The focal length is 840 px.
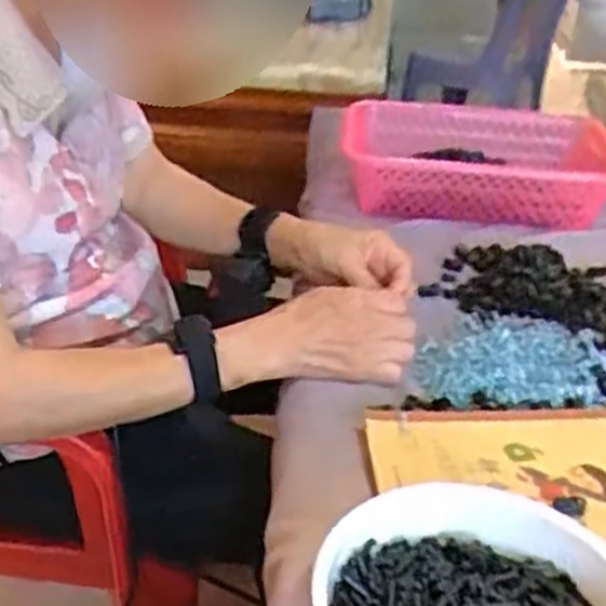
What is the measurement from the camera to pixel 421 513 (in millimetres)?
474

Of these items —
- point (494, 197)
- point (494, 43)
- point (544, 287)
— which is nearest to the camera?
point (544, 287)

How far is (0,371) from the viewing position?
579 millimetres

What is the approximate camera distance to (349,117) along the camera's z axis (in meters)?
1.02

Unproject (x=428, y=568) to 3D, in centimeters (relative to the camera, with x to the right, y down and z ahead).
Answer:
(6.8, 14.4, 45.4)

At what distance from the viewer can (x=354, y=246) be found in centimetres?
73.5

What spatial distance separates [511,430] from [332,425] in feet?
0.41

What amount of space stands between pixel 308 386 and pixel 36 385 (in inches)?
8.09

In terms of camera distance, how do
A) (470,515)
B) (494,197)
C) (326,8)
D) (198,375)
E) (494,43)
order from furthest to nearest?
1. (494,43)
2. (326,8)
3. (494,197)
4. (198,375)
5. (470,515)

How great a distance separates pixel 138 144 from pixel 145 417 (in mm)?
333

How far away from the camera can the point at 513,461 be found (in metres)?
0.58

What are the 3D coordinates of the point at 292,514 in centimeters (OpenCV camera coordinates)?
(-0.7, 13.9, 54.5)

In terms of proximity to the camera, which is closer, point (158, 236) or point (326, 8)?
point (158, 236)

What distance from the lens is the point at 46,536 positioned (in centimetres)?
73.8

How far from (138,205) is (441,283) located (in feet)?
1.04

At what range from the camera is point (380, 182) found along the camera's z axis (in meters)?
0.90

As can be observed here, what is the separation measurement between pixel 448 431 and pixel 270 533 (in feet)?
0.50

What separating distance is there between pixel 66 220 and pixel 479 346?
13.38 inches

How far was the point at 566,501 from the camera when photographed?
54.1cm

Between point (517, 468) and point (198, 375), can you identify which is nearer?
point (517, 468)

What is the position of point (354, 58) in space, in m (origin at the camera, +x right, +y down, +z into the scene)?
(0.098, -0.466, 1.650)

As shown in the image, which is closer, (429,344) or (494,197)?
(429,344)

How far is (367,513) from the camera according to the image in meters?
0.46
